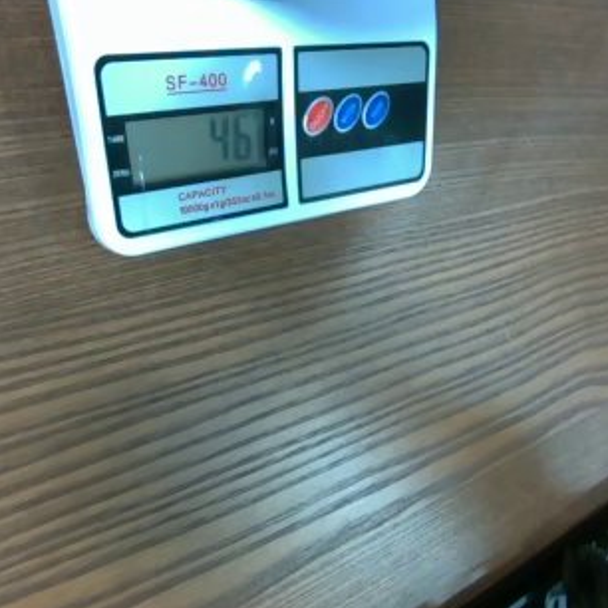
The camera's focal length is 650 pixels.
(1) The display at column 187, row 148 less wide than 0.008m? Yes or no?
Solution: no
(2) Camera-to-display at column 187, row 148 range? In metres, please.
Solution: Depth: 0.212m.
